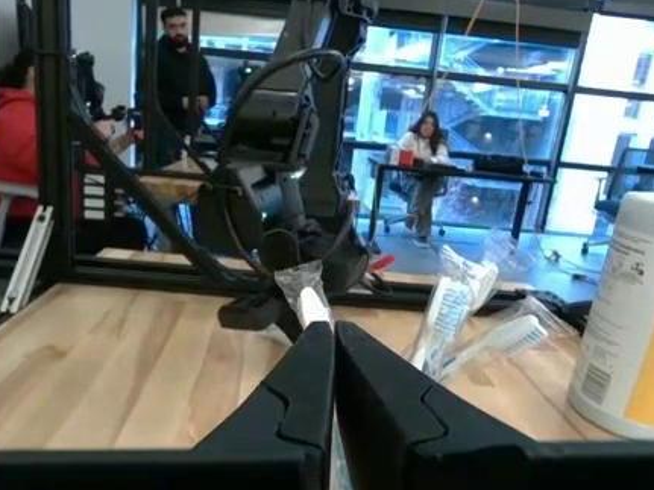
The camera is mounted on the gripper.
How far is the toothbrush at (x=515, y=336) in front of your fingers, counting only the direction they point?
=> About 5.7 inches.
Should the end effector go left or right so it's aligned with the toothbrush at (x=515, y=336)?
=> Right.
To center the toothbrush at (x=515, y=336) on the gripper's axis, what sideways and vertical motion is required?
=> Right: 4.3 inches / down: 3.0 inches.
